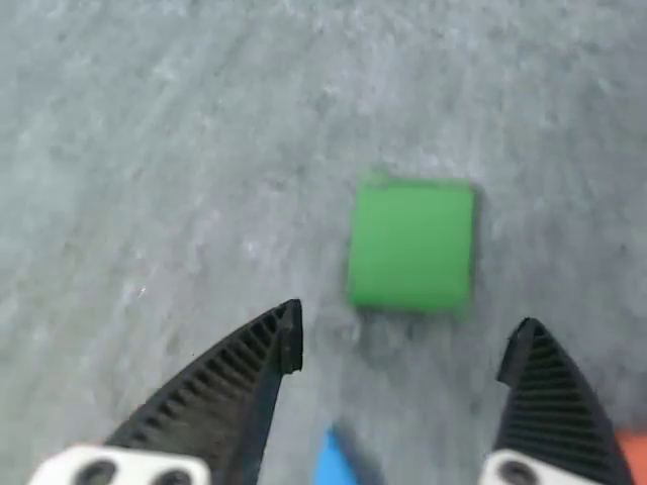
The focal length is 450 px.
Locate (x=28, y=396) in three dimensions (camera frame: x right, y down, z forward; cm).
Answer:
(-10.3, 5.2, 15.5)

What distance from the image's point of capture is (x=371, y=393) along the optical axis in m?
0.142

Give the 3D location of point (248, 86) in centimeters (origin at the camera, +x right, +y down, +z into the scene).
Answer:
(-3.1, -5.8, 16.8)

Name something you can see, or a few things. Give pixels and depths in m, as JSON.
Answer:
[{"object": "green square", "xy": [413, 244], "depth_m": 0.141}]

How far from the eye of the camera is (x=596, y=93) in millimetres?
149

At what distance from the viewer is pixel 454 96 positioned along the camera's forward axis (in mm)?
155

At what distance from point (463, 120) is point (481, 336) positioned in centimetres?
7.1

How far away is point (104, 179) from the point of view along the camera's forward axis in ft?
0.549

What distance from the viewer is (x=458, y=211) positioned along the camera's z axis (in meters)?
0.140

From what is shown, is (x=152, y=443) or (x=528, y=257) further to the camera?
(x=528, y=257)

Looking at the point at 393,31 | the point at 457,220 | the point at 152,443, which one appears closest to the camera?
the point at 152,443

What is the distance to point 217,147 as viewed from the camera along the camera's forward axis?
0.542ft

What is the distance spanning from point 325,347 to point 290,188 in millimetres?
55

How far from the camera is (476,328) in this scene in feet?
0.463

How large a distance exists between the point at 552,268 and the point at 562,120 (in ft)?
0.159

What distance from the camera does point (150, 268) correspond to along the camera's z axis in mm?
159

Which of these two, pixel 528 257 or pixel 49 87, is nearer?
pixel 528 257

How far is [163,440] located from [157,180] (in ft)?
0.357
